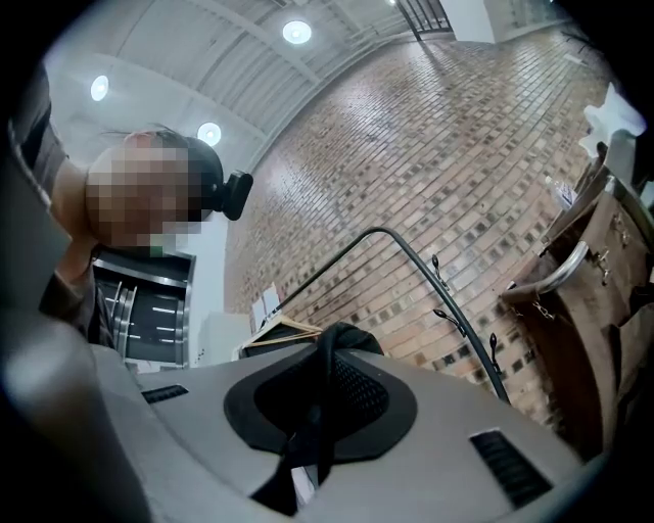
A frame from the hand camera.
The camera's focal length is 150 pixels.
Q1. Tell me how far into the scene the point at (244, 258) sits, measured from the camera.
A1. 2.01 m

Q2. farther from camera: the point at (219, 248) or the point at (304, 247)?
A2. the point at (219, 248)

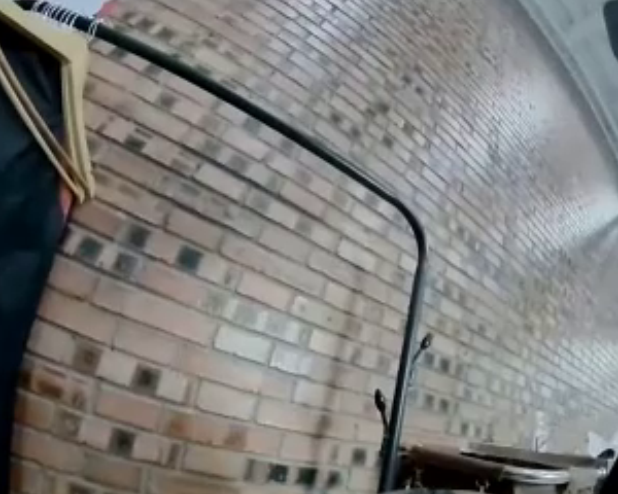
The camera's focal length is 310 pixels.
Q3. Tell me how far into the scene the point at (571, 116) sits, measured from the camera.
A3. 2.50 m

